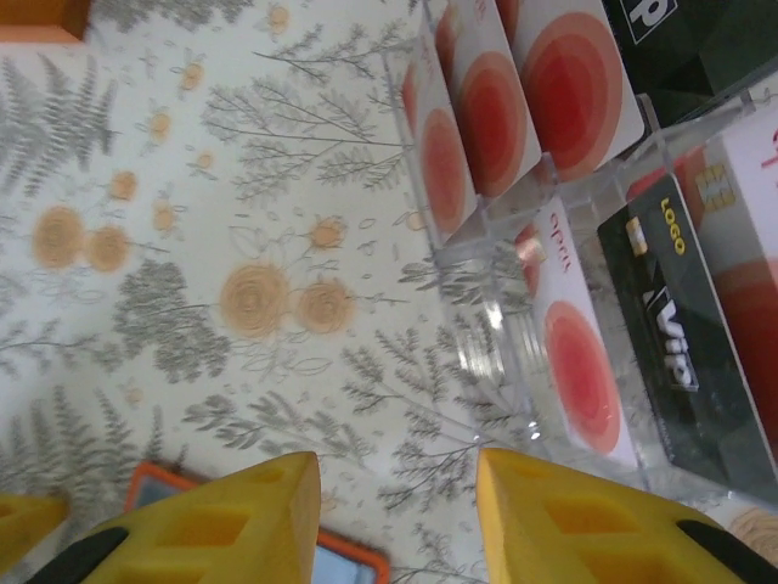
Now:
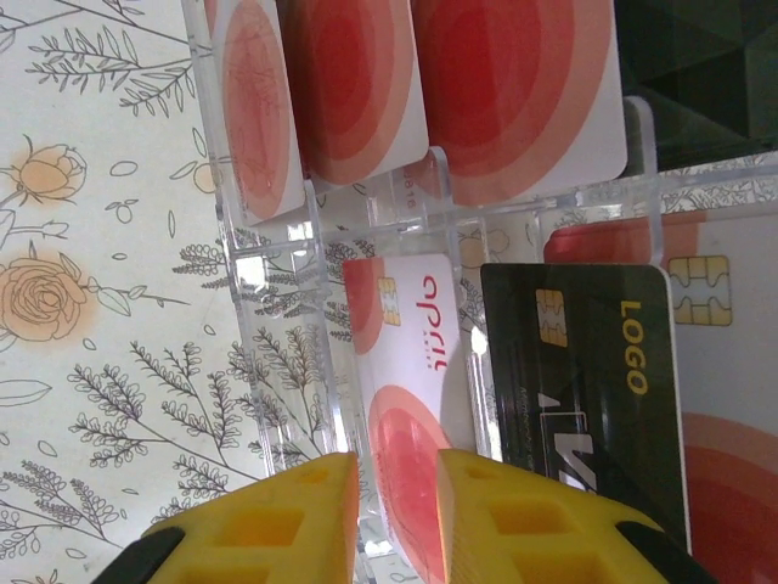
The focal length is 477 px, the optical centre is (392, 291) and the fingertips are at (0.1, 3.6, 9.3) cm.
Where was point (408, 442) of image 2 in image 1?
[569, 341]
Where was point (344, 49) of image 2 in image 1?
[490, 119]
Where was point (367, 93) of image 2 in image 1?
[506, 138]
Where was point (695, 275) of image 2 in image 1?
[709, 180]
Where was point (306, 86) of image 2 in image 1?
[472, 146]
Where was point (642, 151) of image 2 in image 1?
[649, 120]
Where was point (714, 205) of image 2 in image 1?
[710, 137]
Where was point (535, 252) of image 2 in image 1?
[622, 203]
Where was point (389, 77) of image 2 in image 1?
[516, 125]
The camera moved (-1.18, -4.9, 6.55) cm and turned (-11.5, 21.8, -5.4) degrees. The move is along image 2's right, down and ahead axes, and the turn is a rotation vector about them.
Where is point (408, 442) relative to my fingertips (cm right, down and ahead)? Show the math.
Same point in image 1: (569, 341)
Lens distortion: small
Without the rotation = (569, 341) rotated by (11.5, -21.8, 5.4) degrees = (379, 251)
Parallax in y = 251 - 442 = -191 px
Pixels from centre = 251 - 291 = -40 px
Depth = (focal length * move down - pixels from centre * move ahead) / parallax = (477 * (-4.9) - (-40) * 6.55) / (-191) = (-2337.3 - (-262)) / (-191) = -2075.3 / (-191) = 10.9 cm
Right of the camera = (x - centre x) * depth / focal length = (408 - 392) * 10.9 / 477 = 0.4 cm
Down from the camera = (y - centre y) * depth / focal length = (442 - 291) * 10.9 / 477 = 3.5 cm
Offset = (right, down, depth) - fingertips = (0.4, 3.5, 10.9) - (0.1, 3.6, 9.3) = (0.3, -0.1, 1.6) cm
Between the fingers? maybe
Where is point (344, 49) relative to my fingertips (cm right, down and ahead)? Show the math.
Same point in image 1: (490, 119)
Lens distortion: small
Without the rotation = (490, 119) rotated by (11.5, -21.8, 5.4) degrees = (329, 5)
Parallax in y = 5 - 49 = -44 px
Pixels from centre = 5 - 291 = -286 px
Depth = (focal length * move down - pixels from centre * move ahead) / parallax = (477 * (-4.9) - (-286) * 6.55) / (-44) = (-2337.3 - (-1873.3)) / (-44) = -464 / (-44) = 10.5 cm
Right of the camera = (x - centre x) * depth / focal length = (344 - 392) * 10.5 / 477 = -1.1 cm
Down from the camera = (y - centre y) * depth / focal length = (49 - 291) * 10.5 / 477 = -5.3 cm
Offset = (right, down, depth) - fingertips = (-1.1, -5.3, 10.5) - (0.1, 3.6, 9.3) = (-1.2, -8.9, 1.2) cm
Between the fingers? no
